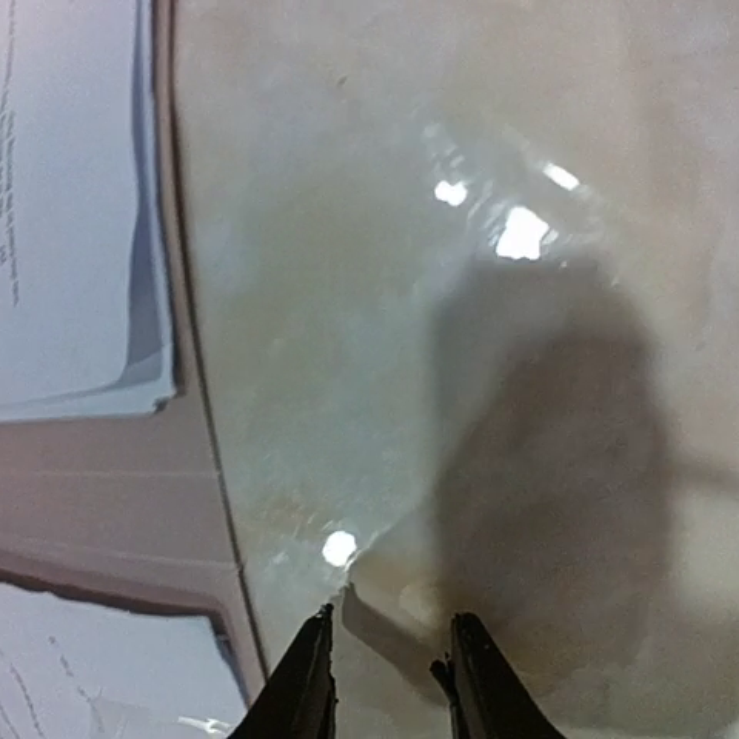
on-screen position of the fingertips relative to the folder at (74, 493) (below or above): below
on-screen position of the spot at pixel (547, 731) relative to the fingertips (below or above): below
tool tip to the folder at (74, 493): 0.088 m
